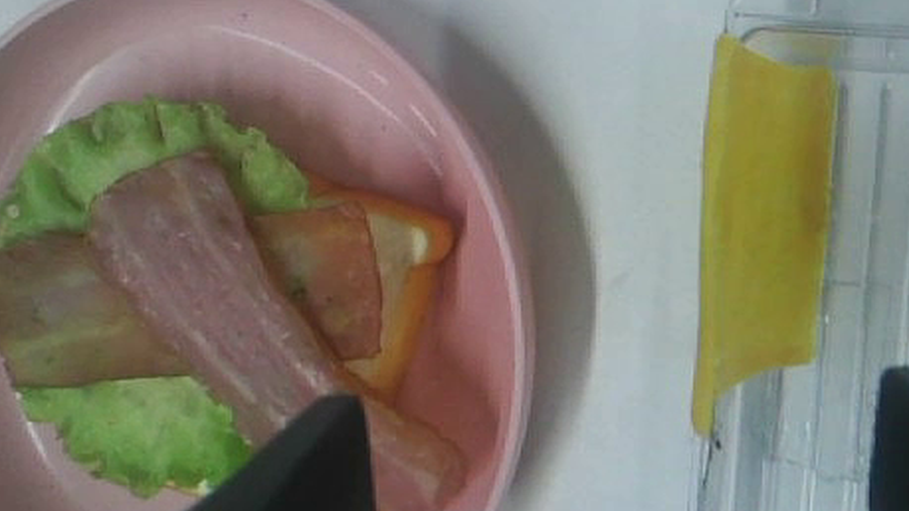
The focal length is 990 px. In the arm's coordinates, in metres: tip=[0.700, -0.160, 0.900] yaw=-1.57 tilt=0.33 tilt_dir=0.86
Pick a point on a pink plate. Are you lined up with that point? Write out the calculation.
Pink plate: pixel (242, 42)
Where the gripper would land: (702, 280)
Gap right in the image ~ -0.150 m
Gap up in the image ~ 0.048 m
Image right, in the arm's axes = (cos(yaw), sin(yaw)) = (cos(-1.57), sin(-1.57)) = (0.001, -1.000)
Image up, in the arm's axes = (-sin(yaw), cos(yaw)) = (1.000, 0.001)
Move = gap right * image right + gap up * image up = -0.150 * (0.001, -1.000) + 0.048 * (1.000, 0.001) = (0.048, 0.150) m
New position = tip + move = (0.700, -0.160) + (0.048, 0.150) = (0.748, -0.010) m
Distance to move = sqrt(0.048**2 + 0.150**2) = 0.157 m
Lined up (within 0.02 m)? 0.157 >= 0.02, so no
